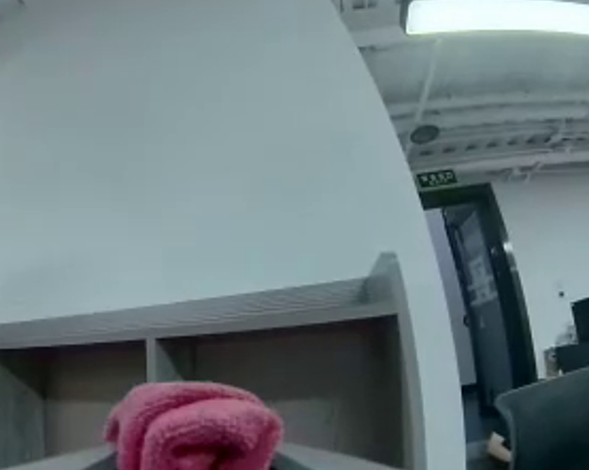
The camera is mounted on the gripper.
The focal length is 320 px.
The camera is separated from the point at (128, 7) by 77.9 cm.
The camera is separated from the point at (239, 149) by 53.9 cm.
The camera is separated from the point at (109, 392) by 40.1 cm.
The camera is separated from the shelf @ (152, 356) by 29.5 cm.
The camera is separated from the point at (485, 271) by 351.4 cm.
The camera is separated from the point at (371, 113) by 54.6 cm.
